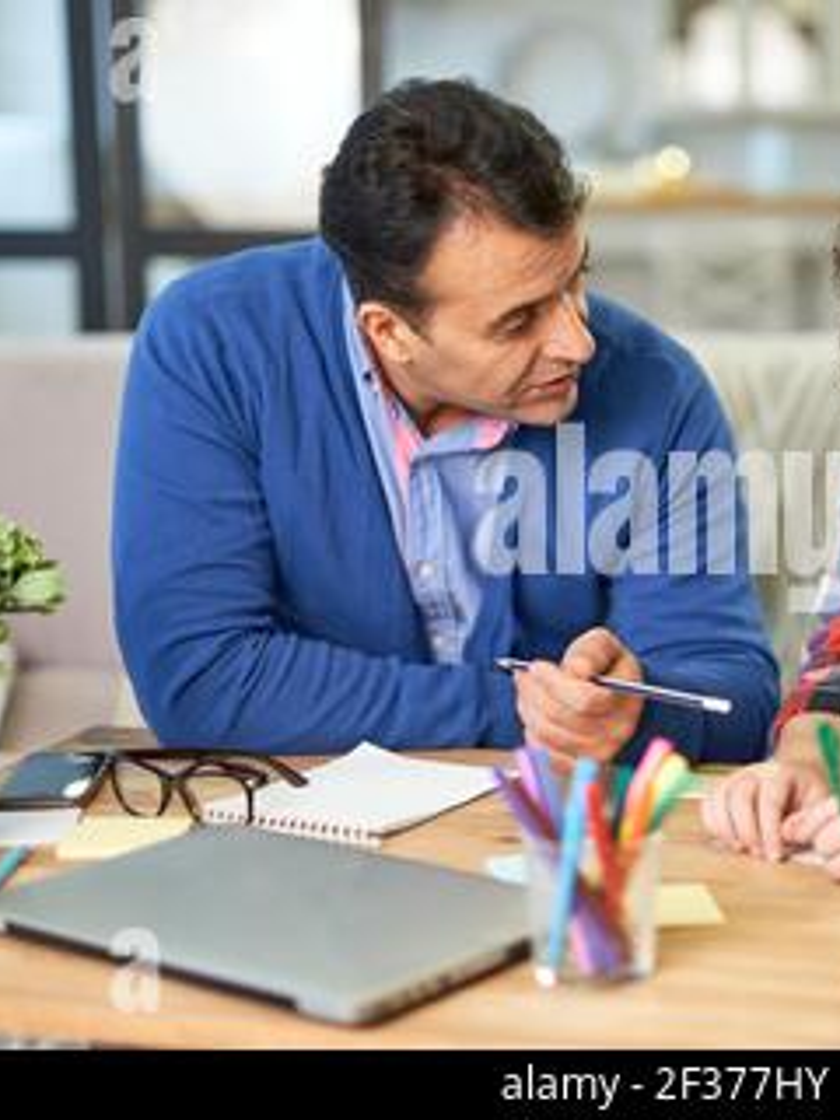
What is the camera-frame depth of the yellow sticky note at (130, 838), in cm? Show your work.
Opposite edges: (55, 844), (190, 827)
Actual size across the line of sight ≈ 8.0 cm
Apparent size = √((190 − 55)² + (844 − 827)²) = 136 px
Focal length ≈ 3590 px
Depth = focal length × actual size / apparent size = 3590 × 8.0 / 136 = 211.2 cm
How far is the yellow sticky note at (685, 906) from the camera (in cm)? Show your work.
Opposite edges: (655, 911), (723, 911)
Actual size across the line of sight ≈ 3.7 cm
Apparent size = 723 − 655 = 68 px
Depth = focal length × actual size / apparent size = 3590 × 3.7 / 68 = 195.3 cm
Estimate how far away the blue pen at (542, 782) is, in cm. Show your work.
Opposite edges: (525, 745), (557, 829)
Actual size across the line of sight ≈ 4.7 cm
Apparent size = √((557 − 525)² + (829 − 745)²) = 90 px
Depth = focal length × actual size / apparent size = 3590 × 4.7 / 90 = 187.5 cm
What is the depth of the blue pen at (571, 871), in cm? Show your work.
Opposite edges: (586, 759), (547, 983)
Actual size across the line of sight ≈ 11.7 cm
Apparent size = √((586 − 547)² + (983 − 759)²) = 227 px
Depth = focal length × actual size / apparent size = 3590 × 11.7 / 227 = 185.0 cm
